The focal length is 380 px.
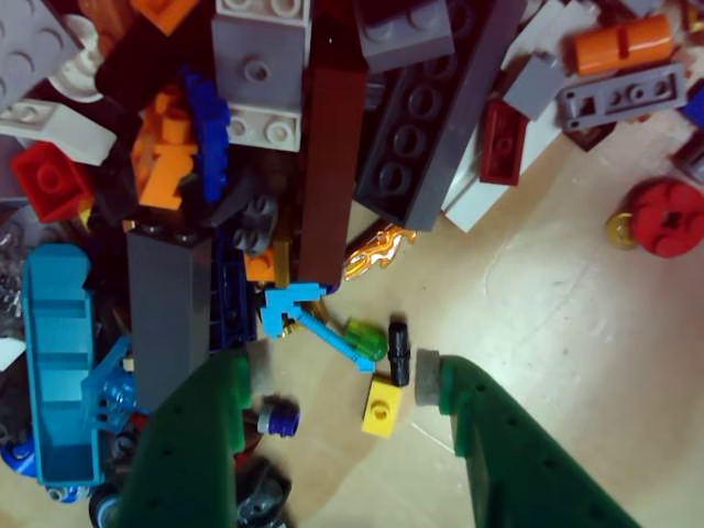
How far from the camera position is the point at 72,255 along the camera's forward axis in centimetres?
14.3

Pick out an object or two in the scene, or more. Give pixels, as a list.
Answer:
- small yellow square Lego plate (382, 407)

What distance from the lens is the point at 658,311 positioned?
0.516 feet

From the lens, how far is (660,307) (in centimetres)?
15.7

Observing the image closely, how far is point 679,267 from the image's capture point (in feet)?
0.500
